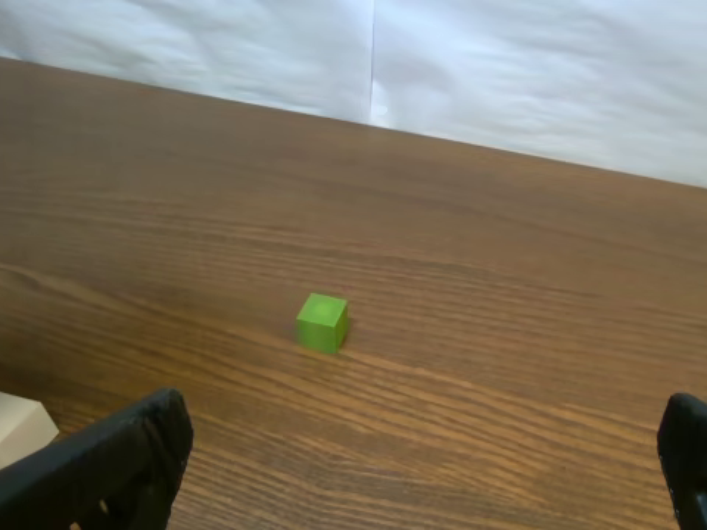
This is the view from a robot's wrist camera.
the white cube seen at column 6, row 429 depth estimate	22.9 centimeters
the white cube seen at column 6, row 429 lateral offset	left: 20.1 centimeters
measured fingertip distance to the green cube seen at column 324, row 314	23.0 centimeters
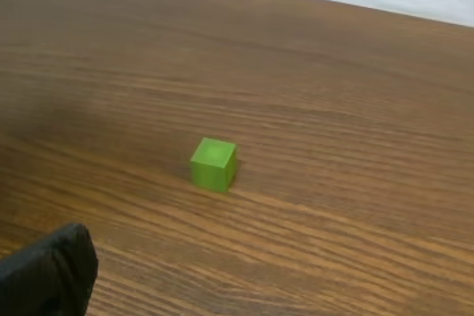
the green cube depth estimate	32.0 centimeters
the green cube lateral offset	left: 6.8 centimeters
